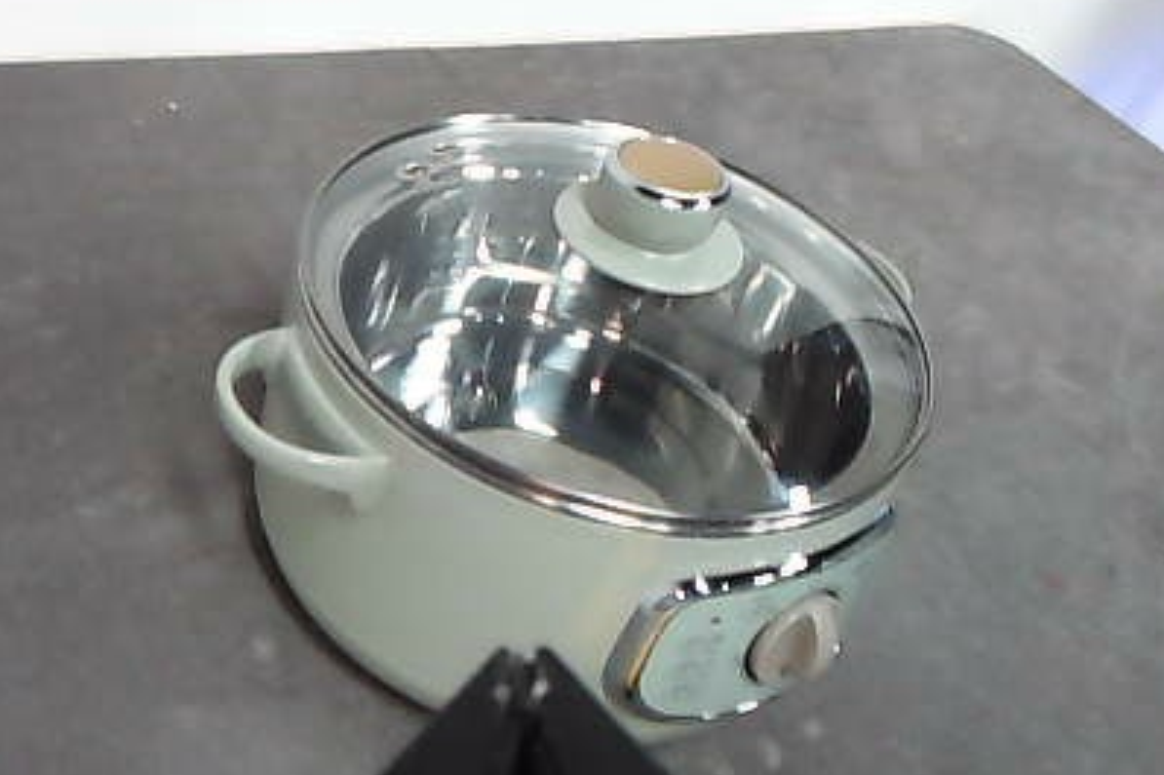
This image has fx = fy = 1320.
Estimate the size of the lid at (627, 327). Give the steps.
Physical size ≈ 23.4 cm
Opposite edges: (304, 228), (924, 419)
Size in pixels = √((924 - 304)² + (419 - 228)²) = 649 px
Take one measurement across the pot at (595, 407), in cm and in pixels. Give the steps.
Physical size ≈ 21.7 cm
Opposite edges: (287, 313), (877, 555)
Size in pixels = √((877 - 287)² + (555 - 313)²) = 638 px
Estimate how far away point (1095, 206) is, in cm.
94.4
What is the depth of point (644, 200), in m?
0.441
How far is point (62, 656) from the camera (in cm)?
48.1
